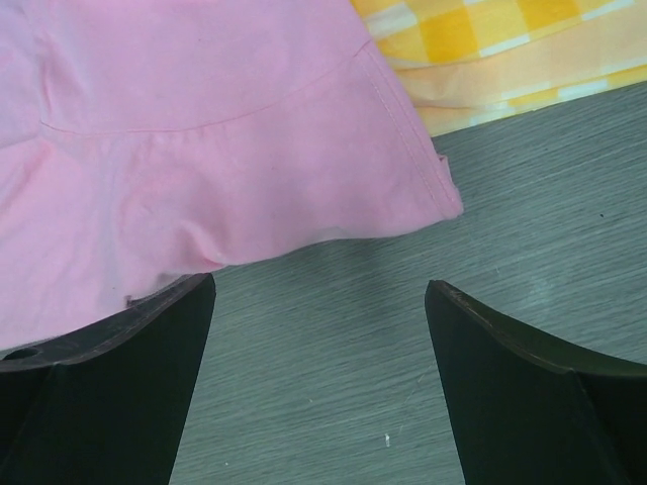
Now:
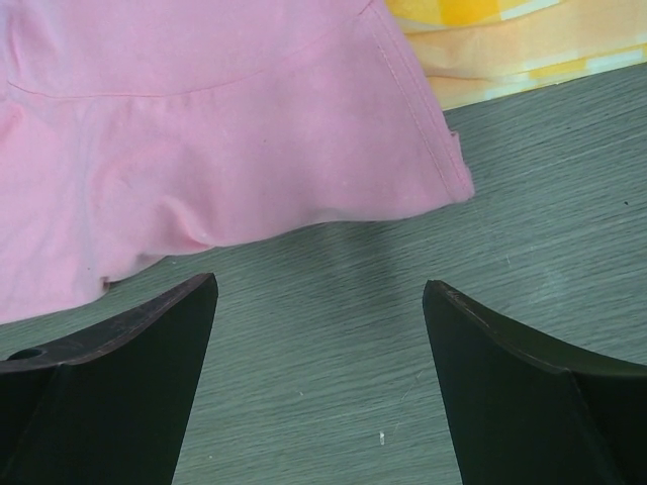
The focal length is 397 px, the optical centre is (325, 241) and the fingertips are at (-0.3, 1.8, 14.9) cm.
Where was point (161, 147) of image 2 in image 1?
[178, 176]
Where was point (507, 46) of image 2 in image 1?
[488, 79]
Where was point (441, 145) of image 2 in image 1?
[430, 168]
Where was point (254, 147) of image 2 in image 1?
[263, 173]
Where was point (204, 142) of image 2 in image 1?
[217, 171]
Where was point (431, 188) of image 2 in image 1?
[423, 207]
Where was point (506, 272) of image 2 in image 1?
[497, 281]
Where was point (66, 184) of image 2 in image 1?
[91, 211]
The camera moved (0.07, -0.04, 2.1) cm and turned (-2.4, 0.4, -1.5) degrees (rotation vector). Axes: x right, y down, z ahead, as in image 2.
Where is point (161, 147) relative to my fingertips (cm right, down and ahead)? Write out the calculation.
In image 1: (178, 176)
Lens distortion: small
Corrected for the turn = (178, 176) rotated by (2.4, -0.4, 1.5) degrees = (176, 155)
Shift in x = 176 - 161 = 15 px
Pixels from centre = 176 - 325 = -149 px
Depth = (focal length × move right - pixels from centre × move ahead) / shift = (397 × 0.07 - (-149) × 2.1) / 15 = (27.79 - (-312.9)) / 15 = 340.69 / 15 = 22.7 cm
Right of the camera = (x - centre x) × depth / focal length = (161 - 325) × 22.7 / 397 = -9.4 cm
Down from the camera = (y - centre y) × depth / focal length = (147 - 241) × 22.7 / 397 = -5.4 cm
From the fingertips = (right, down, depth) - fingertips = (-9.4, -5.4, 22.7) - (-0.3, 1.8, 14.9) = (-9.1, -7.2, 7.8) cm
Would closing now pinch that exact spot? no
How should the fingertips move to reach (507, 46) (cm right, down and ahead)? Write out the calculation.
In image 1: (488, 79)
Lens distortion: small
Corrected for the turn = (488, 79) rotated by (2.4, -0.4, 1.5) degrees = (492, 64)
Shift in y = 64 - 46 = 18 px
Pixels from centre = 64 - 241 = -177 px
Depth = (focal length × move down - pixels from centre × move ahead) / shift = (397 × (-0.04) - (-177) × 2.1) / 18 = (-15.88 - (-371.7)) / 18 = 355.82 / 18 = 19.8 cm
Right of the camera ≈ 9.2 cm
Down from the camera ≈ -9.9 cm
From the fingertips = (right, down, depth) - fingertips = (9.2, -9.9, 19.8) - (-0.3, 1.8, 14.9) = (9.5, -11.7, 4.9) cm
Would closing now pinch that exact spot? no
